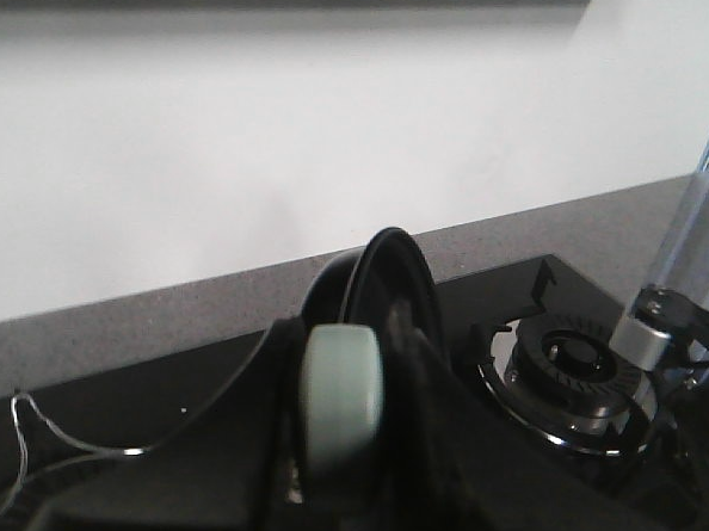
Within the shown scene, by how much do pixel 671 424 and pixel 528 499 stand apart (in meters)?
0.32

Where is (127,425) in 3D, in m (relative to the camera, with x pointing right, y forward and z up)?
(-0.177, 0.466, -0.124)

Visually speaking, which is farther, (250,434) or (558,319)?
(558,319)

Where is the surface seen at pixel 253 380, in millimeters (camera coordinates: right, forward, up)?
(-16, 95, -18)

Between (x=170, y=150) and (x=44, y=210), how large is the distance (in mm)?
116

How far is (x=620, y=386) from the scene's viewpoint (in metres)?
0.53

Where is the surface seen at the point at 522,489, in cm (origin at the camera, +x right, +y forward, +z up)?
(1.9, 6.7, -2.5)

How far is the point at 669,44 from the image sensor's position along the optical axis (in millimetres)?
783

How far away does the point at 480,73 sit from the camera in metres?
0.65

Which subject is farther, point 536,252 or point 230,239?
point 536,252

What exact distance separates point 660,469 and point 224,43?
1.449 ft

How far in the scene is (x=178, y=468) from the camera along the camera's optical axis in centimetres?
6.7

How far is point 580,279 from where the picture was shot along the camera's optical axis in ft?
2.39

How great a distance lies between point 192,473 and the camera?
0.07 m

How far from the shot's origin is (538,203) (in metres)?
0.86

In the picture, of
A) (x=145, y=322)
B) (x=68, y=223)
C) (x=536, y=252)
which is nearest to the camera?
(x=68, y=223)

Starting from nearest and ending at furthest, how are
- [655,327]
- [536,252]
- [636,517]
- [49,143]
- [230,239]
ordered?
[636,517] < [655,327] < [49,143] < [230,239] < [536,252]

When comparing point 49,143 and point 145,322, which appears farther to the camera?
point 145,322

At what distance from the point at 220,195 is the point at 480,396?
31.4 cm

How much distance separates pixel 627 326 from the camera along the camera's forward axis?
321 mm

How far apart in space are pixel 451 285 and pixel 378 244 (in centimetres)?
47.8

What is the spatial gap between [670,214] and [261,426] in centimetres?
97.9

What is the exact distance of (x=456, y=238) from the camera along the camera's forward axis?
776 mm
